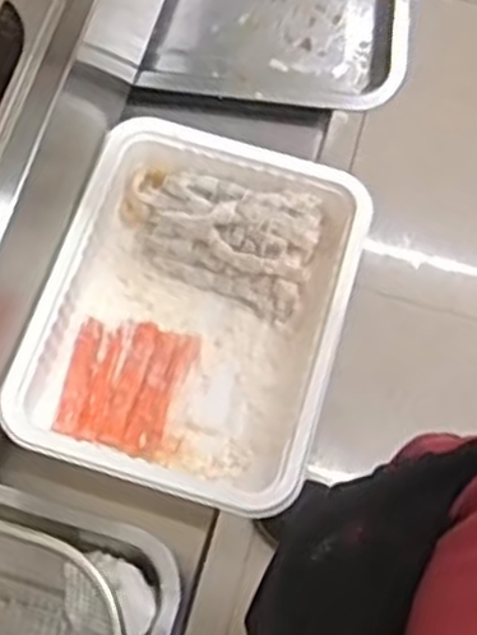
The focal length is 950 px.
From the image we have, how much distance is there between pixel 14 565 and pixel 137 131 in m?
0.317

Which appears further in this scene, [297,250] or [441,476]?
[297,250]

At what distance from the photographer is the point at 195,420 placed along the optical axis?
2.144 ft

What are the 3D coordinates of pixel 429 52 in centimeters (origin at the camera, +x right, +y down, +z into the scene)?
(34.5, -48.0, 173.9)

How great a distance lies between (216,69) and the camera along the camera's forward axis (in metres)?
0.774

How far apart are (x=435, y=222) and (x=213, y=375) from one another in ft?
3.682

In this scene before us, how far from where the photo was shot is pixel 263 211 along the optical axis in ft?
2.246

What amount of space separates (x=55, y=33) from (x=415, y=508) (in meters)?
0.351

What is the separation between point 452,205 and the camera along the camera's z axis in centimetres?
168.4

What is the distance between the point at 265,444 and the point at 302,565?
164mm

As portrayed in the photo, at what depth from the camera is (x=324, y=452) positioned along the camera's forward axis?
150.0 cm

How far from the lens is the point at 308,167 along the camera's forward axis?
0.685 metres

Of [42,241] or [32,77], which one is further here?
[42,241]

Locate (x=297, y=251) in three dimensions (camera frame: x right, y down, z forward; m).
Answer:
(0.042, -0.047, 0.686)

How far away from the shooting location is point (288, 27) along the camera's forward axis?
78.1 cm

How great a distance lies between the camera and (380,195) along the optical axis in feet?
5.582

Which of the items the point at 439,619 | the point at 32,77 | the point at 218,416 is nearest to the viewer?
the point at 439,619

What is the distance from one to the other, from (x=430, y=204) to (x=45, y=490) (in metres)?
1.141

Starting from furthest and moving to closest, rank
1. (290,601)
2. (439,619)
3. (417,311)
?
1. (417,311)
2. (290,601)
3. (439,619)

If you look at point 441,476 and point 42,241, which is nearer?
point 441,476

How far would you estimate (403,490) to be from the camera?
1.687 ft

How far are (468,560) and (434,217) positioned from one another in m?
1.332

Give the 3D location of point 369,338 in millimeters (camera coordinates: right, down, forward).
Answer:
(218, 35, 1596)
